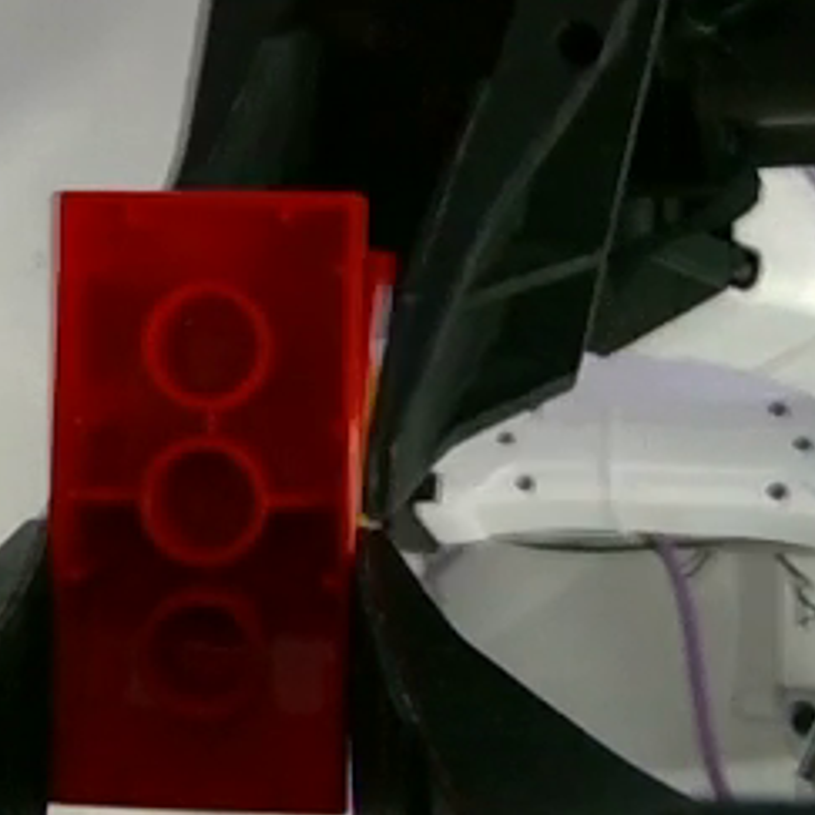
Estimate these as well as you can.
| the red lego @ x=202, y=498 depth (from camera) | 0.131 m |
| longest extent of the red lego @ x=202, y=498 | 0.062 m |
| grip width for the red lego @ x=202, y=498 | 0.030 m |
